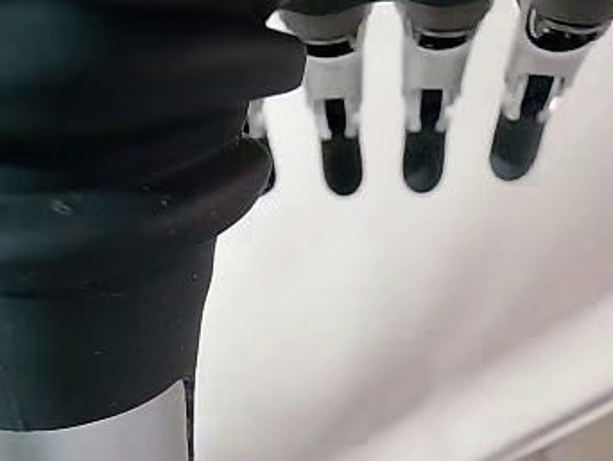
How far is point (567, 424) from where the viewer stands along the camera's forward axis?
293 mm

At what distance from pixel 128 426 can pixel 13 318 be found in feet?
0.059

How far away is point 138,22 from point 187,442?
51 mm

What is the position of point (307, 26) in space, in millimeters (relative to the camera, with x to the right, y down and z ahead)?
(1, -42, 128)

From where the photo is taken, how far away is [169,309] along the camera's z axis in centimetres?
6.1

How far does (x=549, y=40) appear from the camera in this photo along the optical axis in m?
0.139

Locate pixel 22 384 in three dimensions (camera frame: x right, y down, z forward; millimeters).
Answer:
(-28, 15, 56)

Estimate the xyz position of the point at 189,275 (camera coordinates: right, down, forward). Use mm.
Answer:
(-13, 5, 62)

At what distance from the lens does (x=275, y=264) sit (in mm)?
232

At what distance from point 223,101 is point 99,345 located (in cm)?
2.8

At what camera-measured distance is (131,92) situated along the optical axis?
5.0 centimetres

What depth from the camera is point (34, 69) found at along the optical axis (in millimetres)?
46

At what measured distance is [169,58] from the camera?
0.052 metres

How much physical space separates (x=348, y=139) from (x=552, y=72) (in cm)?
5.6

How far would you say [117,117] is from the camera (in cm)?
5.1

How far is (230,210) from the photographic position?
65 mm

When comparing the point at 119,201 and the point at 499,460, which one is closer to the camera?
the point at 119,201

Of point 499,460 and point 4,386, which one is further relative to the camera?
point 499,460

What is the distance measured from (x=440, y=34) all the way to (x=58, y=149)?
0.110 m

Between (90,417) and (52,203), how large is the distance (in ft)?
0.078
